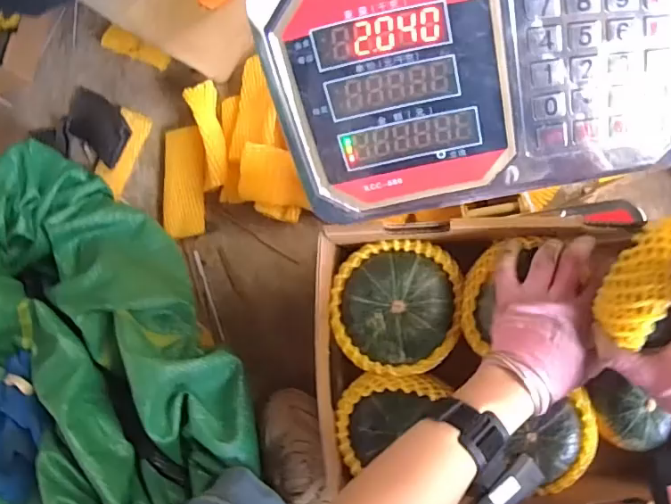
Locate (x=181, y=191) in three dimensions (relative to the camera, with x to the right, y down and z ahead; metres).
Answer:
(-0.205, -0.077, 0.695)

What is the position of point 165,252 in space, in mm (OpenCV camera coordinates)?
(-215, -2, 661)

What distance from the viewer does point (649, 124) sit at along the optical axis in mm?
271

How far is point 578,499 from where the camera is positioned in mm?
417

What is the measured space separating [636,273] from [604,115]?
0.128m

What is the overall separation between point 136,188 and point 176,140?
0.094 metres

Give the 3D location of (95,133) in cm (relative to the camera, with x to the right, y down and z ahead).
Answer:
(-36.4, -17.0, 73.6)

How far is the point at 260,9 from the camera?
10.43 inches

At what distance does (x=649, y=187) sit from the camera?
1.871ft

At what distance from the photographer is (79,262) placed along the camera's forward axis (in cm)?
64.7

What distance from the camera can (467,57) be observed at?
0.265m

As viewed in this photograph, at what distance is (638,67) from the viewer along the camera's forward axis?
0.822ft

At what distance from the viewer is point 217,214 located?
710mm

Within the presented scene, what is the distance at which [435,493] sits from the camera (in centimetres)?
32.5
